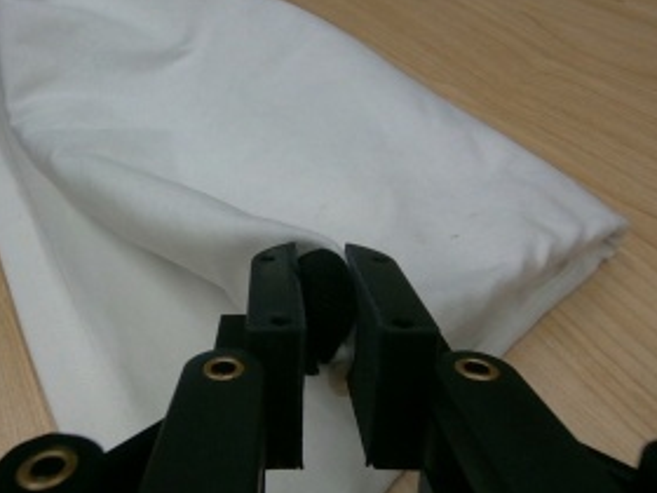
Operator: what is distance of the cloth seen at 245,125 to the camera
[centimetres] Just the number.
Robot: 20.7
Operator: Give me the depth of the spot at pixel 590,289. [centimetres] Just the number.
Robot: 18.3
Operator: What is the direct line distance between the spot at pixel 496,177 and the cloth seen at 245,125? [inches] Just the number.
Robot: 3.8
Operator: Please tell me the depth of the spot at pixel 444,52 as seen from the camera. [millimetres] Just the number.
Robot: 296
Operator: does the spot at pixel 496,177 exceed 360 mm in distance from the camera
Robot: No
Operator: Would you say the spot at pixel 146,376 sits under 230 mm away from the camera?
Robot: Yes
